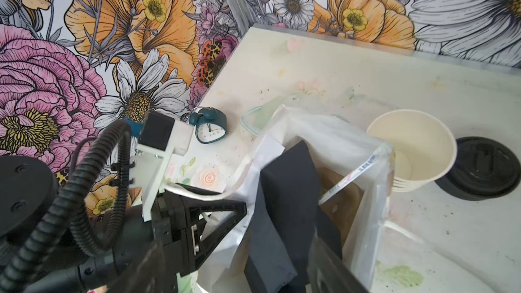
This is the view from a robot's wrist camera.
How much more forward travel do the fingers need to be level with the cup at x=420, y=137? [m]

0.176 meters

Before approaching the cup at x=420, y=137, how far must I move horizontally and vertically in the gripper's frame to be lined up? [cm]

23.6 centimeters right and 4.2 centimeters down

